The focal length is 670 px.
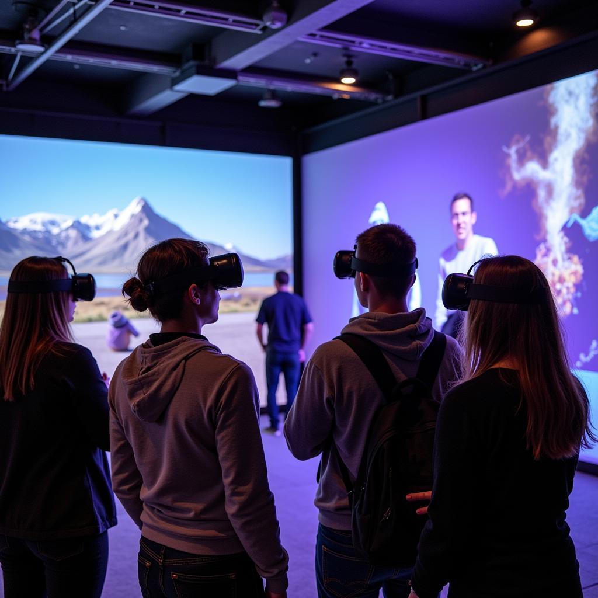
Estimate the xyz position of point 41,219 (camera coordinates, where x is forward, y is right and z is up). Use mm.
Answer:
(6535, -2495, 767)

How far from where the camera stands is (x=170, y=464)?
4.88 feet

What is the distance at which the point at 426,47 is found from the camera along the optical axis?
5.03 m

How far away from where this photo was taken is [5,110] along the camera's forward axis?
616cm

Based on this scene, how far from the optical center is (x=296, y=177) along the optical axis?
7777mm

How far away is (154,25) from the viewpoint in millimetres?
4871

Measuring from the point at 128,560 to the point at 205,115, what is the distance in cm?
491

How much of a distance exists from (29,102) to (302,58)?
2601 mm

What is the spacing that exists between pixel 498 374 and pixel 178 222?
607 centimetres

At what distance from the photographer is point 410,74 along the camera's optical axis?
6.18 metres

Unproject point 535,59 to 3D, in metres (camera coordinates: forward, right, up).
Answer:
(5.02, 1.76, 1.79)

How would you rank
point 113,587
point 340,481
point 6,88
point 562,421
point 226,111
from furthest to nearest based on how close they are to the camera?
1. point 226,111
2. point 6,88
3. point 113,587
4. point 340,481
5. point 562,421

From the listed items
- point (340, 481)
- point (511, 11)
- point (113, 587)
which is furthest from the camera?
point (511, 11)

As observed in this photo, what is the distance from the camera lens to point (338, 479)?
178 centimetres

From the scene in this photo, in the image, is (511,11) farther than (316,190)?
No

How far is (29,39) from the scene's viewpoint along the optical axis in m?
4.59

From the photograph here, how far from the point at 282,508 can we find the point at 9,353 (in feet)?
9.16

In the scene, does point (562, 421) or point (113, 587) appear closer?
point (562, 421)

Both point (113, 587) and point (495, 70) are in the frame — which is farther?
point (495, 70)

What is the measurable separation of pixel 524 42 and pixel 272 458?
149 inches

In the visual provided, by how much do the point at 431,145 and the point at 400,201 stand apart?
2.04ft

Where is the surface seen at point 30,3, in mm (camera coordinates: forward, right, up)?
(4363, -1741, 1915)

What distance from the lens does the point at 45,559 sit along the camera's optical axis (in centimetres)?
180
